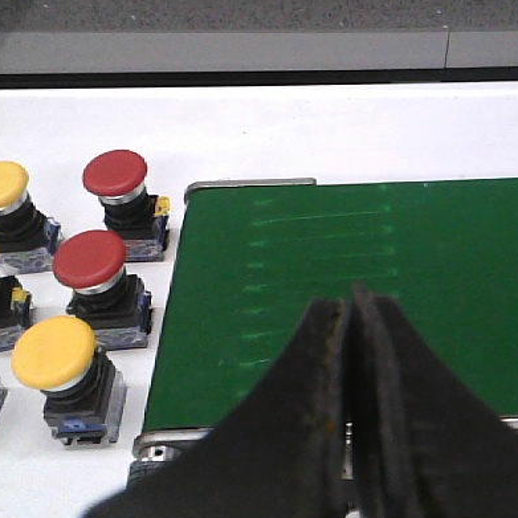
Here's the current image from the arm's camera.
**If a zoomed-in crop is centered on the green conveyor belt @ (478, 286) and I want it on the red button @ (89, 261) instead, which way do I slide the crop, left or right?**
left

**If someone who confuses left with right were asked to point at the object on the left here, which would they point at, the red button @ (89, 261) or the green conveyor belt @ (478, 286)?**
the green conveyor belt

